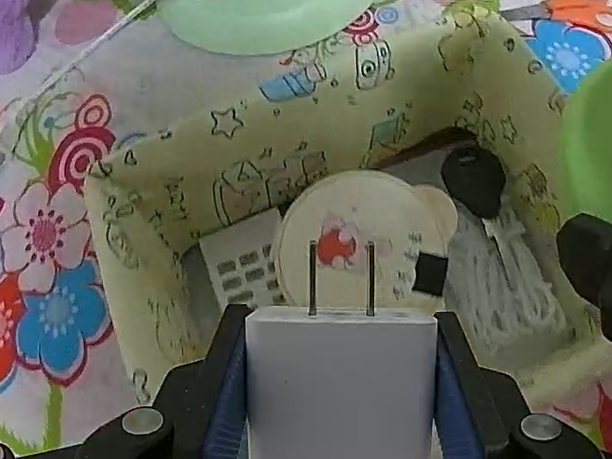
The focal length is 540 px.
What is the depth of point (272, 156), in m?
0.24
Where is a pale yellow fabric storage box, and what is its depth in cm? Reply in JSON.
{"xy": [174, 150], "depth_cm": 21.3}
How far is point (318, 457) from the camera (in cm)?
9.8
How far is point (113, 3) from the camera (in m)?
0.39
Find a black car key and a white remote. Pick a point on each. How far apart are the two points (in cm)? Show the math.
Black car key: pixel (473, 177), depth ~ 25.4 cm
White remote: pixel (244, 268), depth ~ 25.2 cm
Offset across the image ~ 11.9 cm
Depth offset = 25.4 - 25.2 = 0.2 cm
Straight-line distance = sqrt(offset across the image**2 + depth offset**2) = sqrt(11.9**2 + 0.2**2) = 11.9 cm
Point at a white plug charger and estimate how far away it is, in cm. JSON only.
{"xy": [342, 408], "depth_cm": 9.9}
